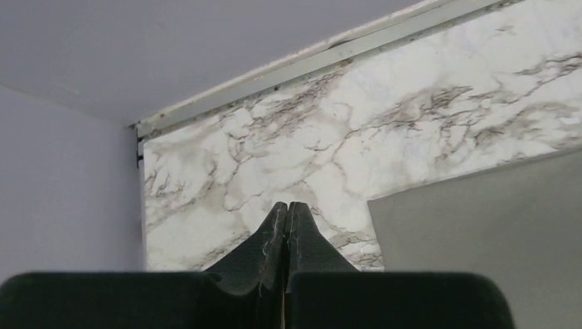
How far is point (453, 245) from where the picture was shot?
324mm

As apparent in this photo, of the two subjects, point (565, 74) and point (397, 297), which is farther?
point (565, 74)

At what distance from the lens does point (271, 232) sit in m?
0.107

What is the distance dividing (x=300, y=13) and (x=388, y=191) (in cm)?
21.2

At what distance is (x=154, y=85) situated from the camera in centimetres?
47.9

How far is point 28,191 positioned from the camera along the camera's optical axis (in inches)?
16.94

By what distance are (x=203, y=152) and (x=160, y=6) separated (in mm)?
189

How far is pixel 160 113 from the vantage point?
54.1 centimetres

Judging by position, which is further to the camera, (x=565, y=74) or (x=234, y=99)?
(x=234, y=99)

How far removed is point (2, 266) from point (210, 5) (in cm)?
34.8

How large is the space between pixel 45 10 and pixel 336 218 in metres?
0.344

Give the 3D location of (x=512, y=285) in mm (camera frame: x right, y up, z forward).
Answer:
(190, -104, 296)

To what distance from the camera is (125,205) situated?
0.542 metres

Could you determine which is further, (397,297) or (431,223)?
(431,223)

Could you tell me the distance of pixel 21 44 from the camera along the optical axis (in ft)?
1.241

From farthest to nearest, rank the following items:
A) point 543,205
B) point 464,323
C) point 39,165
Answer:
point 39,165, point 543,205, point 464,323

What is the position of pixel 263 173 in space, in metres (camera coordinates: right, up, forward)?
(-0.033, -0.011, 0.434)

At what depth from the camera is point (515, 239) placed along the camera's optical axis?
30.2 cm

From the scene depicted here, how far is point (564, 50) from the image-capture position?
316 millimetres

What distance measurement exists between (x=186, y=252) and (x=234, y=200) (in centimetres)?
9.4

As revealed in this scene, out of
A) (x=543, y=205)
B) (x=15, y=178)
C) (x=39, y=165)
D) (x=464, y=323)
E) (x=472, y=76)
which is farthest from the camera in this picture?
(x=39, y=165)

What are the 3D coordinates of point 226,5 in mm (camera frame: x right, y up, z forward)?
(-64, 160, 362)

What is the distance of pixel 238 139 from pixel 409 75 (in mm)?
221
